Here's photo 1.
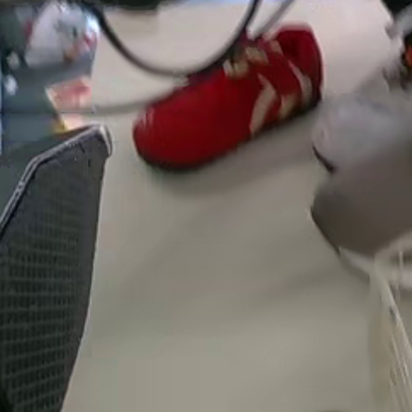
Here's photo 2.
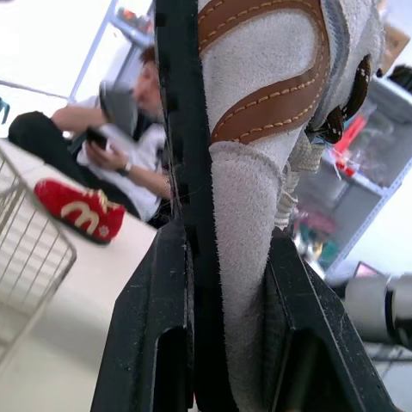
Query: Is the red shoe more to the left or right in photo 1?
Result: right
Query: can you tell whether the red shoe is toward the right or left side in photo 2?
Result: left
